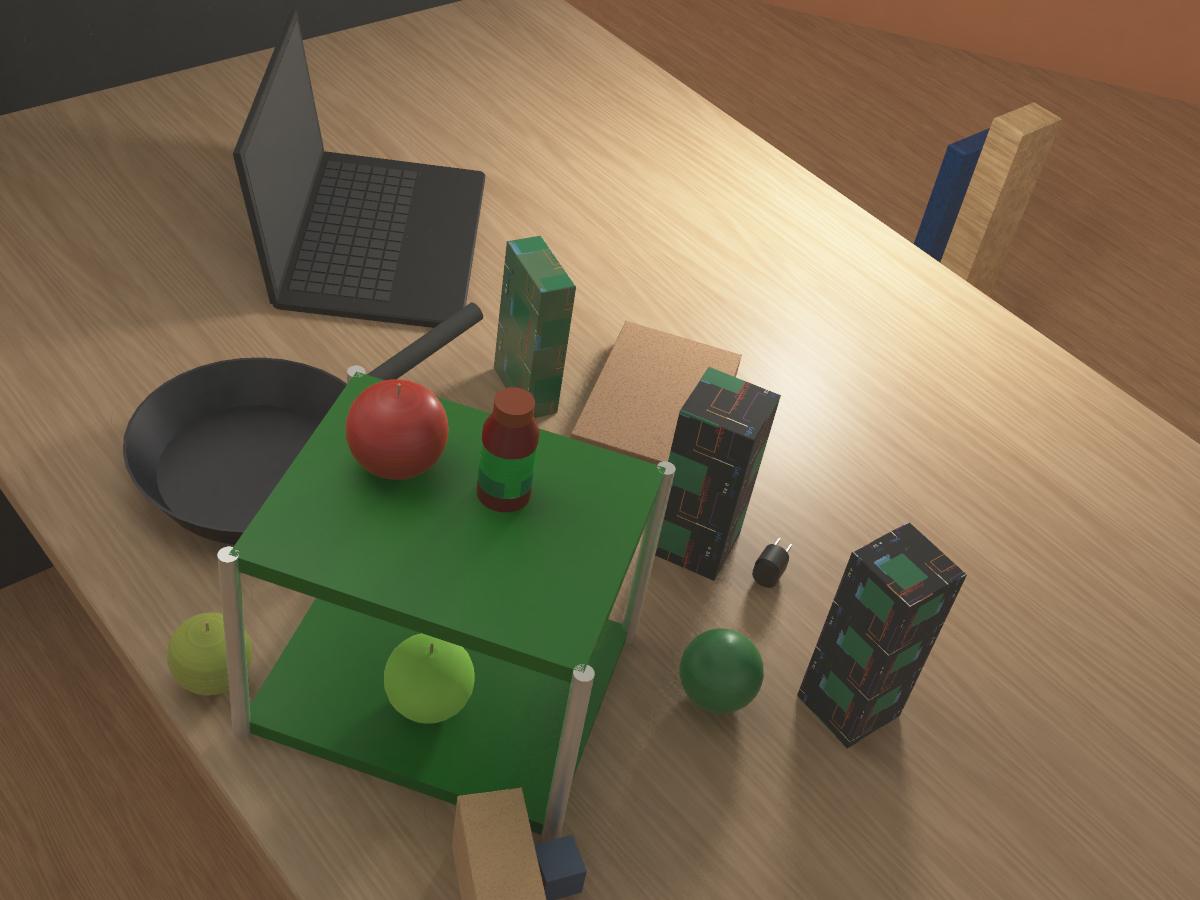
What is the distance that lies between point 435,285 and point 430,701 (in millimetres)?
615

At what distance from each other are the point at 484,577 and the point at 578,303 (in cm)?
66.2

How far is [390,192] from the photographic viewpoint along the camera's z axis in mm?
1720

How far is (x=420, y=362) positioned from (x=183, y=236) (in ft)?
1.234

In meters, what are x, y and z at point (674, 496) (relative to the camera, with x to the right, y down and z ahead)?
(0.069, 0.043, 1.303)

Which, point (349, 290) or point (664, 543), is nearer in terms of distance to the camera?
point (664, 543)

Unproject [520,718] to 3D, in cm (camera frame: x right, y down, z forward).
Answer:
(-6.7, 22.8, 118.9)

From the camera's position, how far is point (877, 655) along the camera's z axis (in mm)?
1149

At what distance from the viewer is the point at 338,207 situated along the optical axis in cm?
168.3

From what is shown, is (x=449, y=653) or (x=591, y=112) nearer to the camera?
(x=449, y=653)

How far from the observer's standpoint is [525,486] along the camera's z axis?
1.066 metres

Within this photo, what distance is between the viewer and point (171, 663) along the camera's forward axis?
3.782 feet

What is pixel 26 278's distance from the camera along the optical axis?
153.6 centimetres

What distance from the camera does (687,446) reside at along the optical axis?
1258 millimetres

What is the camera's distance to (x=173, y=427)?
138.8 centimetres

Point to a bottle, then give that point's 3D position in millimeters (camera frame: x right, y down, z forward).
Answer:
(508, 452), at (-67, 2, 1032)

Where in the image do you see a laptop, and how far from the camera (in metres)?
[349, 212], 1.679 metres

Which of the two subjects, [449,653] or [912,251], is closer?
[449,653]

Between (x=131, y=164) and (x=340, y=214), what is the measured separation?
0.899 ft
